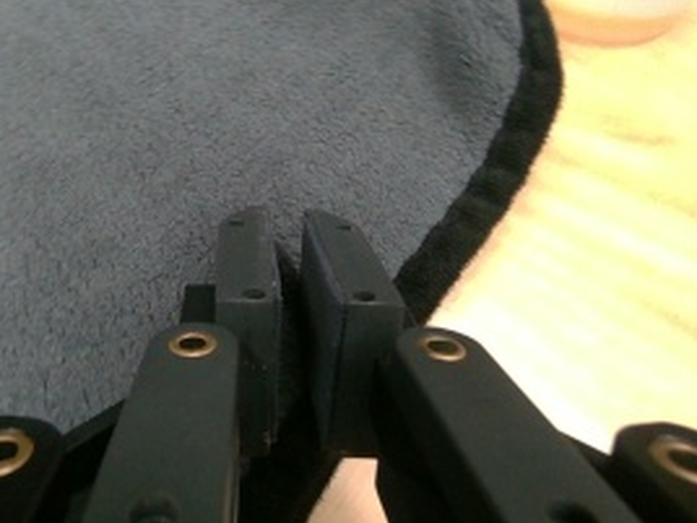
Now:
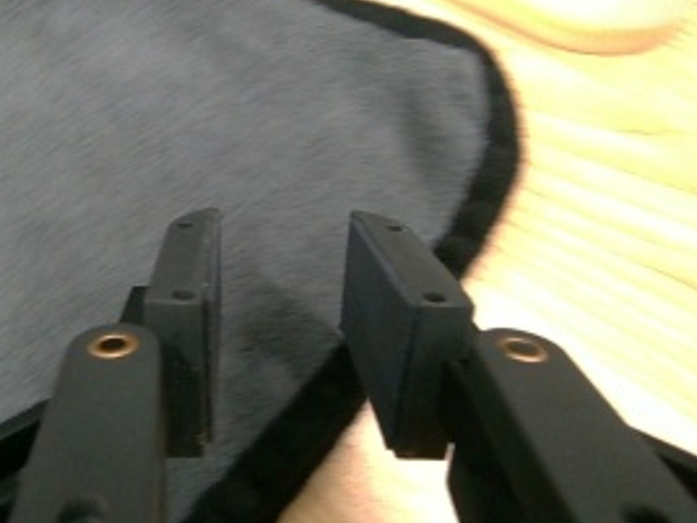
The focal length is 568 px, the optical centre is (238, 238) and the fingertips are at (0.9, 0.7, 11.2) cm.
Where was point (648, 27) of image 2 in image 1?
[654, 16]
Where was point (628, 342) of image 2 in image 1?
[612, 389]
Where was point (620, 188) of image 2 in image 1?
[612, 206]
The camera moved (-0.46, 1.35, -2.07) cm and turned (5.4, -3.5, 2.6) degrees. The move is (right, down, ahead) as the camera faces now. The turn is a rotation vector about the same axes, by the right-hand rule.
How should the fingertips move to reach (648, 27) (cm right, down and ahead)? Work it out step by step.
In image 1: (654, 16)
Lens distortion: small
With the camera's turn undone = (654, 16) rotated by (-5.4, 3.5, -2.6) degrees = (685, 48)
Disparity in x = 685 - 648 = 37 px
Pixels from centre = 685 - 238 = 447 px
Depth = (focal length · move right - pixels from centre · move ahead) / disparity = (568 · (-0.46) - 447 · (-2.07)) / 37 = (-261.28 - (-925.29)) / 37 = 664.01 / 37 = 17.9 cm
Right of the camera ≈ 13.1 cm
Down from the camera ≈ -6.8 cm
Offset = (right, down, depth) - fingertips = (13.1, -6.8, 17.9) - (0.9, 0.7, 11.2) = (12.2, -7.5, 6.7) cm
Is that point where the fingertips would close? no
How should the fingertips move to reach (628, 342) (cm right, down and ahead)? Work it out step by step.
In image 1: (612, 389)
Lens distortion: small
With the camera's turn undone = (612, 389) rotated by (-5.4, 3.5, -2.6) degrees = (685, 437)
Disparity in y = 437 - 342 = 95 px
Pixels from centre = 437 - 238 = 199 px
Depth = (focal length · move down - pixels from centre · move ahead) / disparity = (568 · 1.35 - 199 · (-2.07)) / 95 = (766.8 - (-411.93)) / 95 = 1178.73 / 95 = 12.4 cm
Right of the camera = (x - centre x) · depth / focal length = (628 - 238) · 12.4 / 568 = 8.5 cm
Down from the camera = (y - centre y) · depth / focal length = (342 - 238) · 12.4 / 568 = 2.3 cm
Offset = (right, down, depth) - fingertips = (8.5, 2.3, 12.4) - (0.9, 0.7, 11.2) = (7.6, 1.6, 1.2) cm
Is that point where the fingertips would close? no
